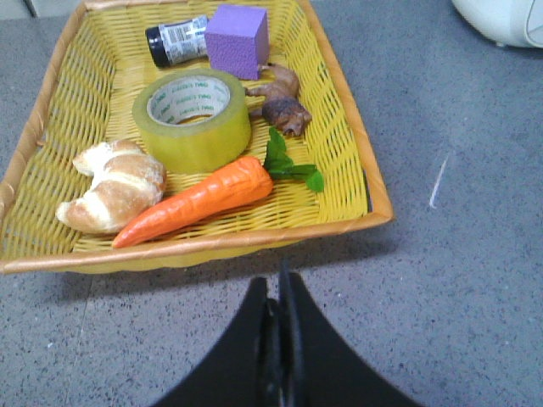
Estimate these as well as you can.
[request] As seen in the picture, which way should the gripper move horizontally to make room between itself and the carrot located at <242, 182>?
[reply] right
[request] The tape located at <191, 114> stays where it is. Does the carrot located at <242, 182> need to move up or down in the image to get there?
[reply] up
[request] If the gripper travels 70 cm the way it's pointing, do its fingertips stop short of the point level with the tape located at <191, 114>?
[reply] no
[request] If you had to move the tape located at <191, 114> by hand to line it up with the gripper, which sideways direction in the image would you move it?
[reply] right
